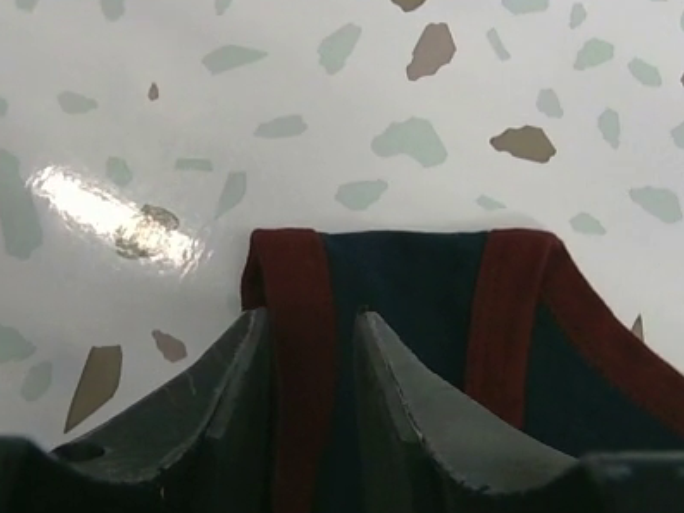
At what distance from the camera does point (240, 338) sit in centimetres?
12.4

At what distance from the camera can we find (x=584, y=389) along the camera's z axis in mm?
196

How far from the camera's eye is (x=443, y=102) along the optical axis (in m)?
0.205

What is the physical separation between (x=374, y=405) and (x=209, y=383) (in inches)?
1.01

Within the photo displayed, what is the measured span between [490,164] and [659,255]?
0.058 metres

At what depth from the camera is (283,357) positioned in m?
0.177

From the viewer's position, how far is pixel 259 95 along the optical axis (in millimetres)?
200

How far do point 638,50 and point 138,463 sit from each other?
0.667ft

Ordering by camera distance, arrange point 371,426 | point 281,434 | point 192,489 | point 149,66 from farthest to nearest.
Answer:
1. point 149,66
2. point 281,434
3. point 371,426
4. point 192,489

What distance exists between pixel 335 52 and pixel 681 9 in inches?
4.41

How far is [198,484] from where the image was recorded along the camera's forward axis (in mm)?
69

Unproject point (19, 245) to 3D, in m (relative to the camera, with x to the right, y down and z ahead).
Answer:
(-0.092, -0.003, 0.189)

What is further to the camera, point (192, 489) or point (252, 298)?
point (252, 298)

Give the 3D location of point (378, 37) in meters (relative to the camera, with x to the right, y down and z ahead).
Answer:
(0.011, -0.067, 0.206)

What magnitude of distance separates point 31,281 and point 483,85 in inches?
5.70

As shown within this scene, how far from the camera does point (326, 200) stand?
0.199 meters

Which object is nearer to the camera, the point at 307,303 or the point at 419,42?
the point at 307,303

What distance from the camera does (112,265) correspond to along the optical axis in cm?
19.1

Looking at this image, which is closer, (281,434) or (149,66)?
(281,434)

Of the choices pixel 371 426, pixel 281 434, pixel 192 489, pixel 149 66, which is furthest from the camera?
pixel 149 66

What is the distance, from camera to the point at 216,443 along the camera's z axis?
8.0 cm

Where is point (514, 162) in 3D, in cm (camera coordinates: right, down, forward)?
(5.2, -2.8, 20.6)

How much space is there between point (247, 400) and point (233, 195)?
0.322ft
